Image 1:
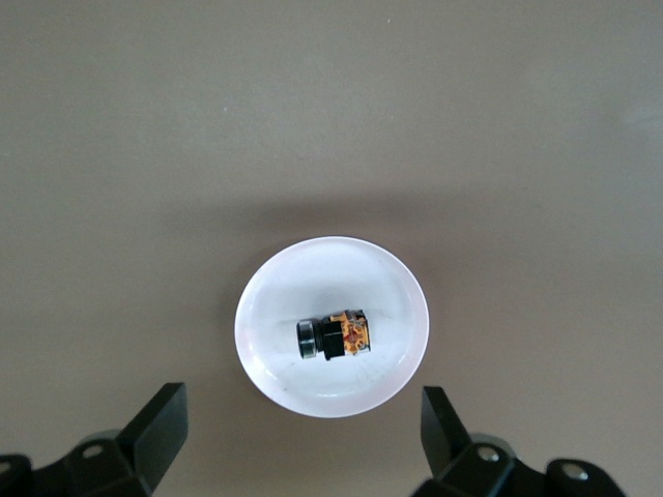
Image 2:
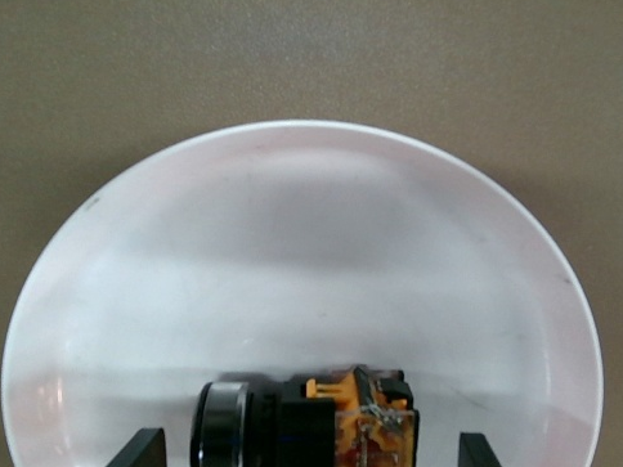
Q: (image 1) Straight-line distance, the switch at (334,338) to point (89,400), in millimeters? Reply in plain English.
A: The direct distance between the switch at (334,338) and point (89,400) works out to 255 mm.
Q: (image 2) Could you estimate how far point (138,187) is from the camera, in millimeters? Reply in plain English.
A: From the lens, point (138,187) is about 142 mm away.
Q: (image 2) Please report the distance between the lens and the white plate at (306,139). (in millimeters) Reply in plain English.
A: Relative to the camera, the white plate at (306,139) sits at a depth of 142 mm.
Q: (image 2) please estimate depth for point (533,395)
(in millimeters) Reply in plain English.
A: The estimated depth of point (533,395) from the camera is 161 mm.
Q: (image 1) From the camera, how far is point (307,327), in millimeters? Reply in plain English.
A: Relative to the camera, point (307,327) sits at a depth of 371 mm.
